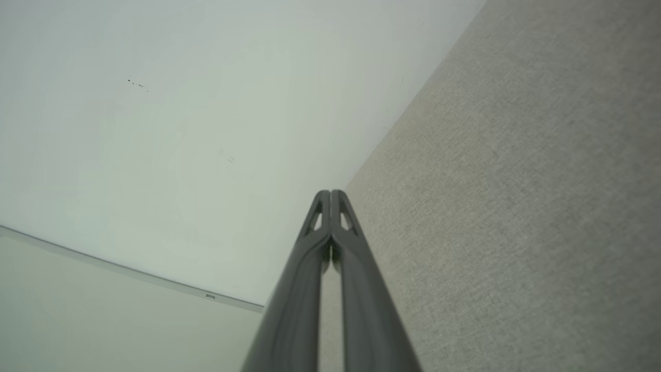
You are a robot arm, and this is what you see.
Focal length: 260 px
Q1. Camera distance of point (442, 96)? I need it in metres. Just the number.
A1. 0.314

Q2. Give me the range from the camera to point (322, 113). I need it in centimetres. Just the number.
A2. 60.1

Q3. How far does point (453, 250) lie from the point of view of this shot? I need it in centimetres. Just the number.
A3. 20.0

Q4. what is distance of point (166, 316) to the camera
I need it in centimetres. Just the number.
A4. 92.0

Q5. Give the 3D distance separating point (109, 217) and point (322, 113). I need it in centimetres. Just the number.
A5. 80.0

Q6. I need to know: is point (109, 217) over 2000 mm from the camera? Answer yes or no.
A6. No

